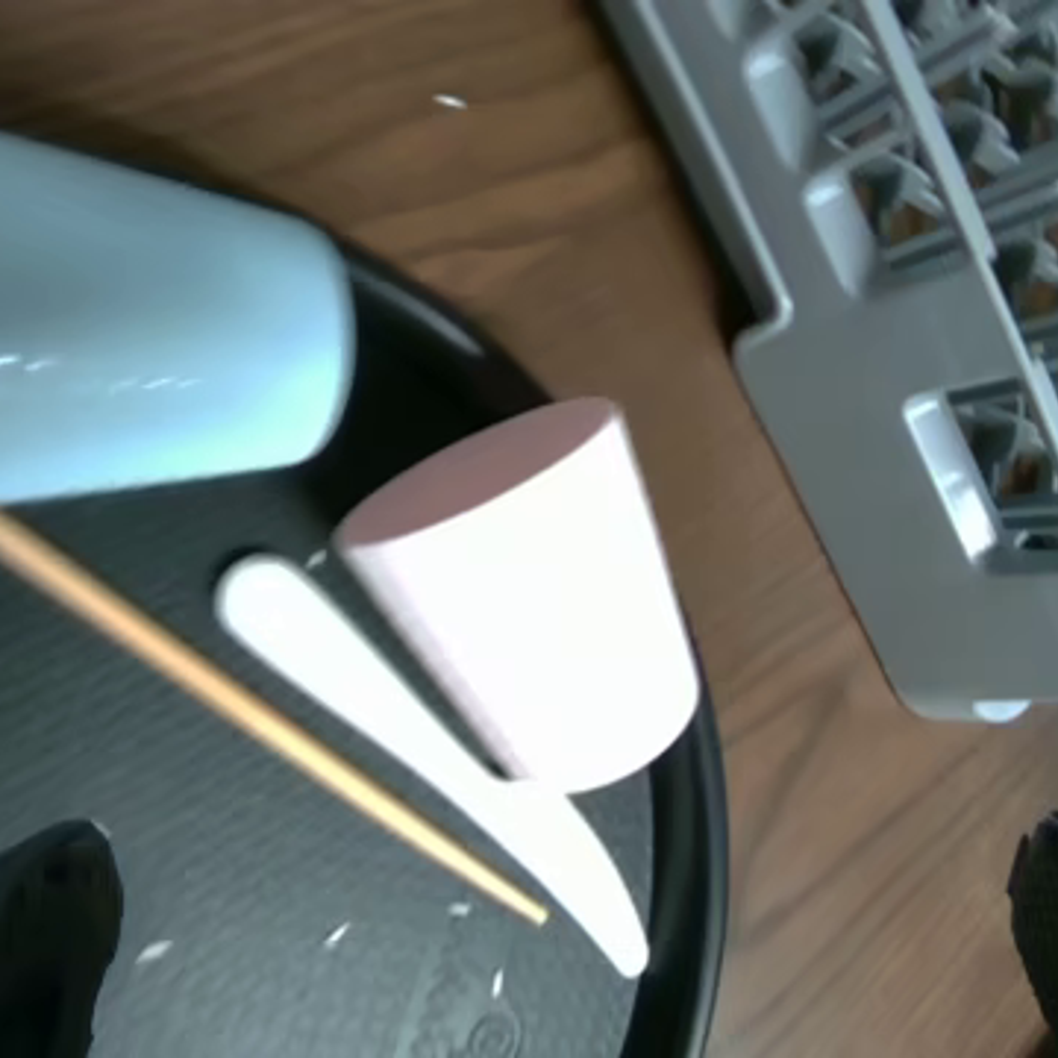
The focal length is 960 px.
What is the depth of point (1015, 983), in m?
0.385
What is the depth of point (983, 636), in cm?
31.1
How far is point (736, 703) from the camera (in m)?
0.327
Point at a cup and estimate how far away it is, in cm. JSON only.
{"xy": [498, 548], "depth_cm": 21.6}
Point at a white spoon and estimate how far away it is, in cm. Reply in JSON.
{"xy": [277, 612], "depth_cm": 24.9}
